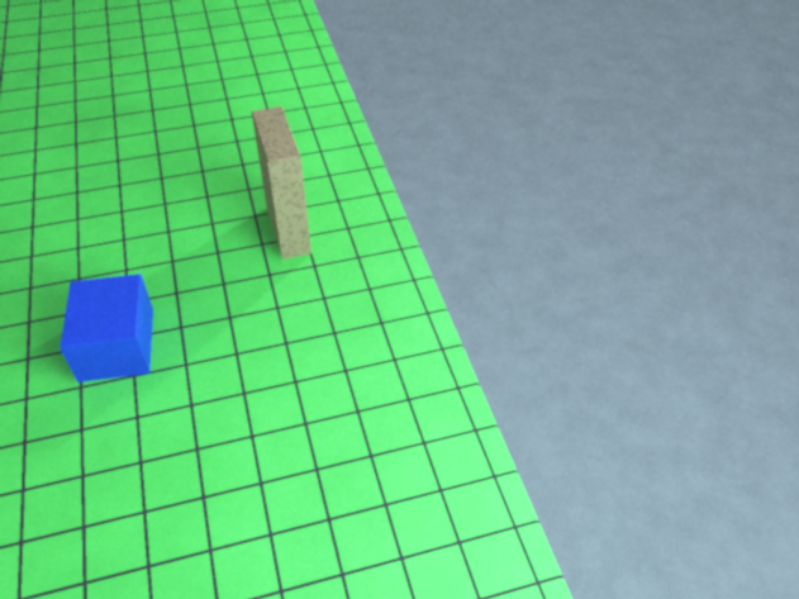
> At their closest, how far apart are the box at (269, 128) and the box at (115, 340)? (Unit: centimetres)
10.7
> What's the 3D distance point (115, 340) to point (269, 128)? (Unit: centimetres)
19.1
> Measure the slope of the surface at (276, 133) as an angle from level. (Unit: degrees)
0
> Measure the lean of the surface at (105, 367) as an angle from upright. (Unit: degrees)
0
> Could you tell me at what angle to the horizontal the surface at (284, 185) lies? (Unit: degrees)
90
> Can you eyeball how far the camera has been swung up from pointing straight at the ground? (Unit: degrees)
42
